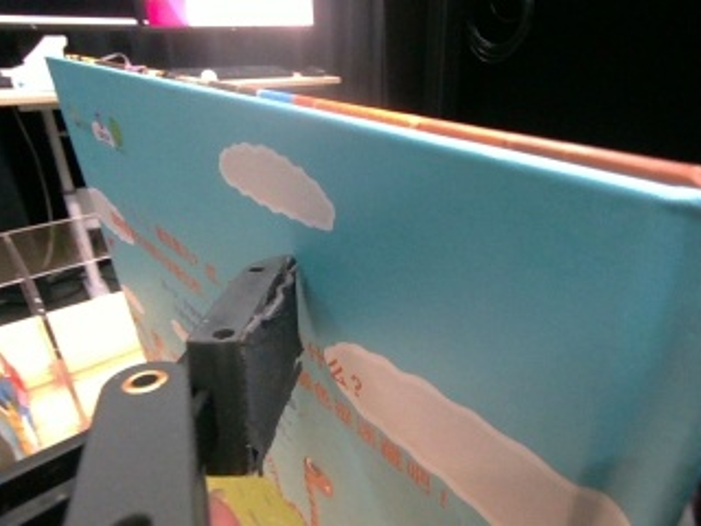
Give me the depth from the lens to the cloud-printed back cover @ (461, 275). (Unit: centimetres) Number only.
6.3
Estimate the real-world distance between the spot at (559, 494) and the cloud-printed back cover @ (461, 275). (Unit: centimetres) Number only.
3.3
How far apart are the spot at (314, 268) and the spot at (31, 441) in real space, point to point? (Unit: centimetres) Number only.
34.5
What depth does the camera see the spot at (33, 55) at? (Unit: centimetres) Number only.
127.7
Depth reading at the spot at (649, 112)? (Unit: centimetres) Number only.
112.6
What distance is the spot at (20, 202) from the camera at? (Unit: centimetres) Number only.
141.8
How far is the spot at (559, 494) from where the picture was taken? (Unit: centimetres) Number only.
6.3
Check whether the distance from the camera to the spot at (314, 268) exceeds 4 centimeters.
yes
